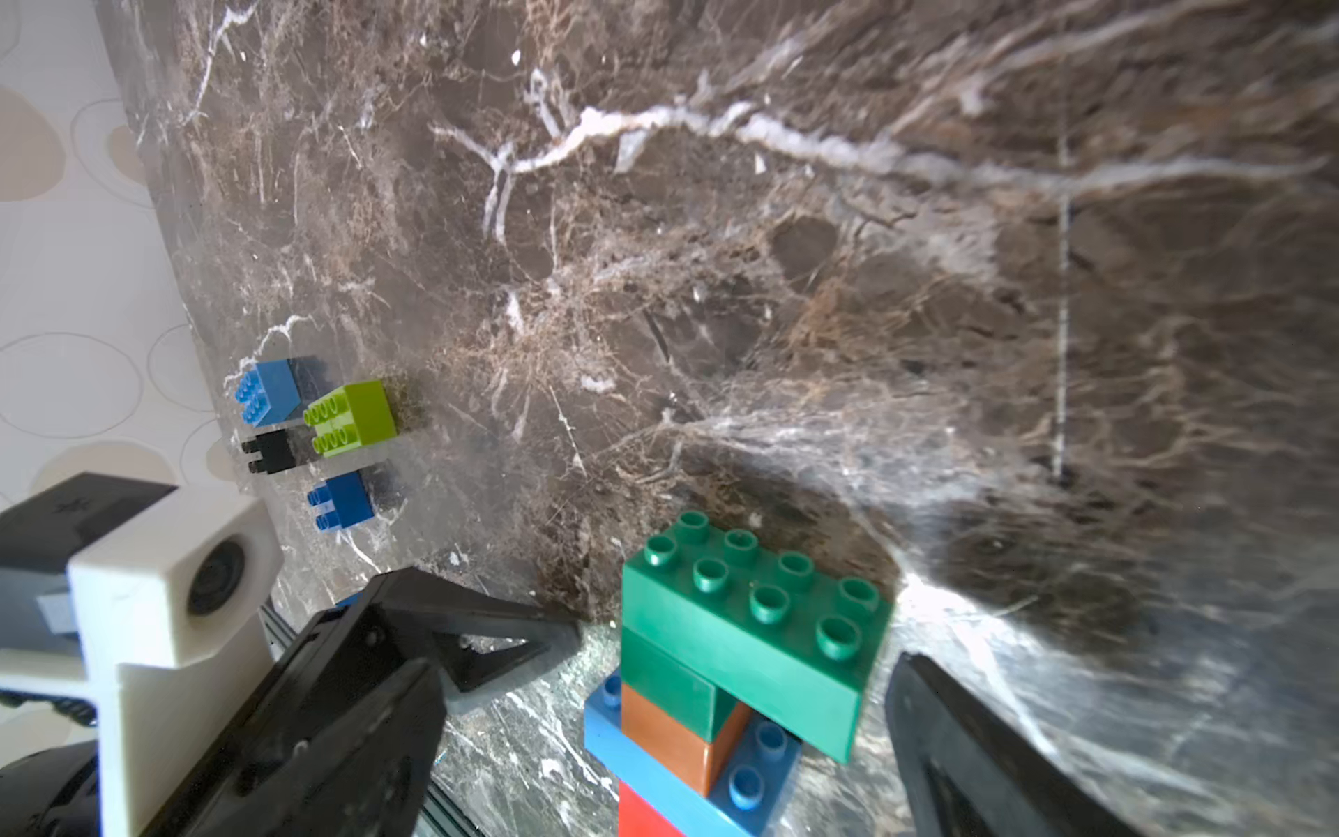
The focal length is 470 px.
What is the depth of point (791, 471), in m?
0.127
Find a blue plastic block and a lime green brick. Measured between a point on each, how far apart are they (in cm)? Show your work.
Blue plastic block: at (746, 800), depth ≈ 12.6 cm
Lime green brick: at (778, 629), depth ≈ 10.8 cm
Difference in the image plane ≈ 5.1 cm
Depth difference = 12.6 − 10.8 = 1.8 cm
Straight-line distance = √(difference in the image plane² + depth difference²) = √(5.1² + 1.8²) = 5.4 cm
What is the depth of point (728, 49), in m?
0.112
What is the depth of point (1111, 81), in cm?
7.7
